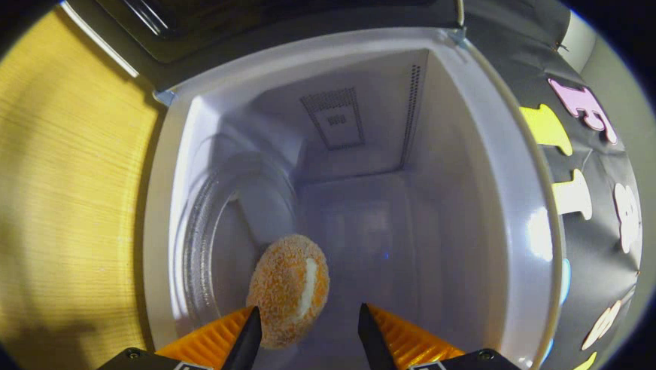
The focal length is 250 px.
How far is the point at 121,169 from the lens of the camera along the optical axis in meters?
0.128

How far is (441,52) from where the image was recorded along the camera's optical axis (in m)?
0.122

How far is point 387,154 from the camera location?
0.294 m

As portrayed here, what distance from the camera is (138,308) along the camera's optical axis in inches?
4.45

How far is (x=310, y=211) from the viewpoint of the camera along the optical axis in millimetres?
362

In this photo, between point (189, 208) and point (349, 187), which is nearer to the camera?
point (189, 208)

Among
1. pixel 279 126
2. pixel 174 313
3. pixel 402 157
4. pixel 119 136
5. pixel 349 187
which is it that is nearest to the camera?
pixel 174 313

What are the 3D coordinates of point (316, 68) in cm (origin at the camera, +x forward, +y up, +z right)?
(15.0, 9.3, -0.6)

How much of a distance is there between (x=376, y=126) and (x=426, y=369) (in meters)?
0.225

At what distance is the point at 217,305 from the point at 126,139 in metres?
0.159

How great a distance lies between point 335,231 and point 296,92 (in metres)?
0.239

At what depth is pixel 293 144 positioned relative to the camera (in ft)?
0.829

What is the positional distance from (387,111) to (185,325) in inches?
9.73

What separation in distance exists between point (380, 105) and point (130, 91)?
210 mm

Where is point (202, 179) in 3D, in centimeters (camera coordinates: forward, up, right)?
(15.7, 0.6, -9.0)

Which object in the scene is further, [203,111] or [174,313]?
[203,111]

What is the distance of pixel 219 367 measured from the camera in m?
0.062

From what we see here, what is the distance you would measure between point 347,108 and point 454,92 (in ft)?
0.332

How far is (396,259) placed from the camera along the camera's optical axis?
12.43 inches

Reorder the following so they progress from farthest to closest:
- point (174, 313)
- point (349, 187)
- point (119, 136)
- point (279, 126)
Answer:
point (349, 187) > point (279, 126) > point (119, 136) > point (174, 313)

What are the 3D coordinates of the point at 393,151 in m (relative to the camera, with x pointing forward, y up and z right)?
(0.284, 0.048, 0.080)

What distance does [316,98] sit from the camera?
18.5 centimetres

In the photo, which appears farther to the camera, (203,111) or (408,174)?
(408,174)
